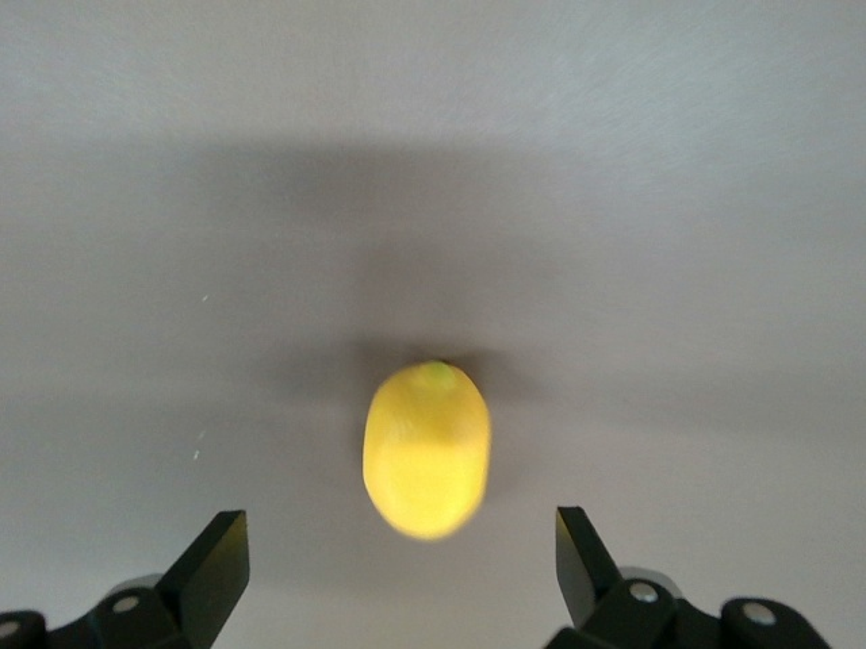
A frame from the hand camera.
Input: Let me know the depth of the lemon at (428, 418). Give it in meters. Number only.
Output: 0.230
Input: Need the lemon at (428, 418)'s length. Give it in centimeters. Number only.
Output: 8.3
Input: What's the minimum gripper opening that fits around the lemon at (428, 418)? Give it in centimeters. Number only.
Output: 5.7
